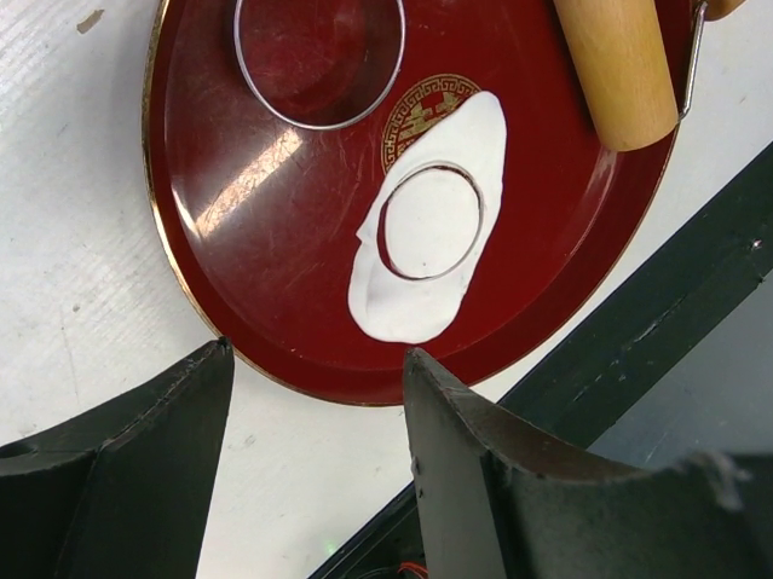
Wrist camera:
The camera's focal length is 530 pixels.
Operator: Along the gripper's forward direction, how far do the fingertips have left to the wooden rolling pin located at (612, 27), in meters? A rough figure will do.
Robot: 0.17 m
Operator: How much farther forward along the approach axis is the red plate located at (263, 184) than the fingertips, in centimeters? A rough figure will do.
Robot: 12 cm
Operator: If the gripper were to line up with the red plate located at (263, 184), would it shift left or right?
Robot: Left
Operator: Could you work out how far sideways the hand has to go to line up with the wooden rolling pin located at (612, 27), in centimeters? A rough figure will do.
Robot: 13 cm to the right
